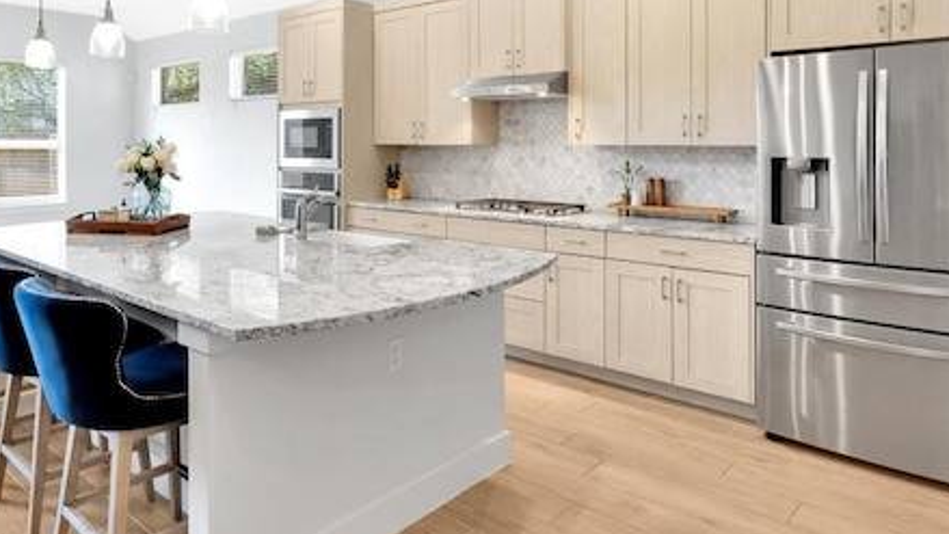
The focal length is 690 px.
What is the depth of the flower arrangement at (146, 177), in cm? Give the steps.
Edges: (149, 139), (149, 219)
Physical size ≈ 39.0 cm
Apparent size = 219 − 139 = 80 px
Depth = focal length × physical size ÷ apparent size = 690 × 39.0 ÷ 80 = 336.4 cm
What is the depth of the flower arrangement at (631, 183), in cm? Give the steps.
Edges: (627, 158), (629, 205)
Physical size ≈ 29.0 cm
Apparent size = √((629 − 627)² + (205 − 158)²) = 47 px
Depth = focal length × physical size ÷ apparent size = 690 × 29.0 ÷ 47 = 425.7 cm
